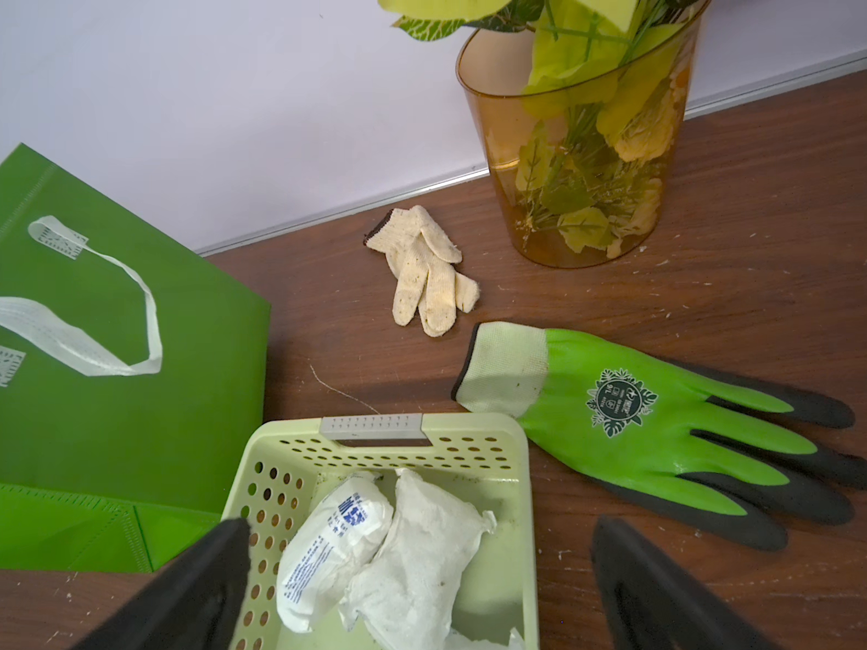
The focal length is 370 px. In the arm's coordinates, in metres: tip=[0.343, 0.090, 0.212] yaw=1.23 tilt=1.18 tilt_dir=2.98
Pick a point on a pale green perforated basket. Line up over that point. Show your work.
Pale green perforated basket: at (471, 456)
Where the gripper would land: (527, 605)
Error right in the picture ≈ -0.016 m
Error up in the picture ≈ 0.077 m
Picture right, in the arm's axes = (cos(yaw), sin(yaw)) = (cos(1.23), sin(1.23)) = (0.334, 0.942)
Picture up, in the arm's axes = (-sin(yaw), cos(yaw)) = (-0.942, 0.334)
Move = error right * picture right + error up * picture up = -0.016 * (0.334, 0.942) + 0.077 * (-0.942, 0.334) = (-0.078, 0.011) m
New position = tip + move = (0.343, 0.090) + (-0.078, 0.011) = (0.265, 0.101) m
Length of the move = sqrt((-0.078)^2 + 0.011^2) = 0.079 m
Lined up to begin with (within 0.02 m)? 0.079 >= 0.02, so no
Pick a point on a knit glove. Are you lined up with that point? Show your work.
Knit glove: at (654, 426)
Where the gripper would land: (527, 605)
Error right in the picture ≈ 0.101 m
Error up in the picture ≈ 0.084 m
Picture right, in the arm's axes = (cos(yaw), sin(yaw)) = (cos(1.23), sin(1.23)) = (0.334, 0.942)
Picture up, in the arm's axes = (-sin(yaw), cos(yaw)) = (-0.942, 0.334)
Move = error right * picture right + error up * picture up = 0.101 * (0.334, 0.942) + 0.084 * (-0.942, 0.334) = (-0.045, 0.123) m
New position = tip + move = (0.343, 0.090) + (-0.045, 0.123) = (0.298, 0.213) m
Length of the move = sqrt((-0.045)^2 + 0.123^2) = 0.131 m
Lined up (within 0.02 m)? 0.131 >= 0.02, so no
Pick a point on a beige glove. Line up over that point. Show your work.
Beige glove: at (413, 243)
Where the gripper would land: (527, 605)
Error right in the picture ≈ -0.056 m
Error up in the picture ≈ 0.312 m
Picture right, in the arm's axes = (cos(yaw), sin(yaw)) = (cos(1.23), sin(1.23)) = (0.334, 0.942)
Picture up, in the arm's axes = (-sin(yaw), cos(yaw)) = (-0.942, 0.334)
Move = error right * picture right + error up * picture up = -0.056 * (0.334, 0.942) + 0.312 * (-0.942, 0.334) = (-0.313, 0.051) m
New position = tip + move = (0.343, 0.090) + (-0.313, 0.051) = (0.030, 0.141) m
Length of the move = sqrt((-0.313)^2 + 0.051^2) = 0.317 m
Lined up to begin with (within 0.02 m)? 0.317 >= 0.02, so no
